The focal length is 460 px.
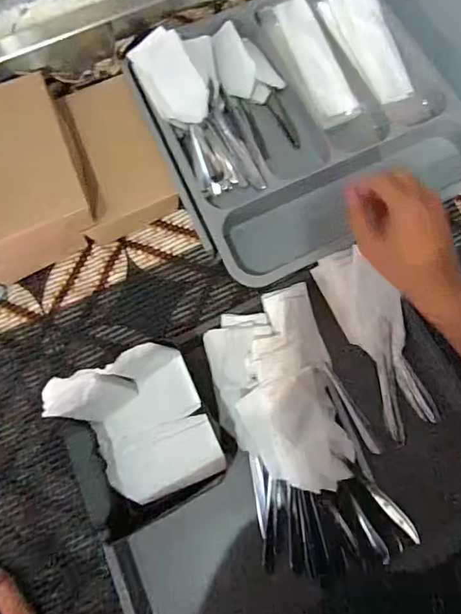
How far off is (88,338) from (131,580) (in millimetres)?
223

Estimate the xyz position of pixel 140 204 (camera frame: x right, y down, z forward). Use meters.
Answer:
(-0.099, -0.119, 0.510)

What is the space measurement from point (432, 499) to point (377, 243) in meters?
0.250

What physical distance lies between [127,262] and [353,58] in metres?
0.359

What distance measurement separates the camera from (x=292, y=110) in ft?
1.748

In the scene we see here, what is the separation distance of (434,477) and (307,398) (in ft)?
0.472

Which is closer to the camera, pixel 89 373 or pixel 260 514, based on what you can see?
pixel 89 373

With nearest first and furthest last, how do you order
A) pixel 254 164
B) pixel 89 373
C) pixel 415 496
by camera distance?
1. pixel 89 373
2. pixel 415 496
3. pixel 254 164

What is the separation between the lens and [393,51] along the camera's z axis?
0.500 m

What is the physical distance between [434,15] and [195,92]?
0.358m

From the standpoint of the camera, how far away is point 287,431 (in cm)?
42.6

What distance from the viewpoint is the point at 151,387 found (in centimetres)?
49.1

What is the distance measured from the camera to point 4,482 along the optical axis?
50.7cm

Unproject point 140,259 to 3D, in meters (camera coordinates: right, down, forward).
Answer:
(-0.100, -0.058, 0.528)

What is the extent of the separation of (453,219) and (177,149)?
1.078 feet

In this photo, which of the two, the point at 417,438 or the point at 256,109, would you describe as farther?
the point at 256,109

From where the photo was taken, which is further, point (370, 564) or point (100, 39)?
point (100, 39)

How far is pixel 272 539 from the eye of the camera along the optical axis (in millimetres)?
454

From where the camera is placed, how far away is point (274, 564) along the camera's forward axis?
1.474 ft

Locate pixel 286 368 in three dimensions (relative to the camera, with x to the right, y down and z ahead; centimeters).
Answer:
(5.3, 5.1, 43.2)

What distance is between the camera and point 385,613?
420mm

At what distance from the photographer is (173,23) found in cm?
50.9

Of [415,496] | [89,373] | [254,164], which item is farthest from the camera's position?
[254,164]
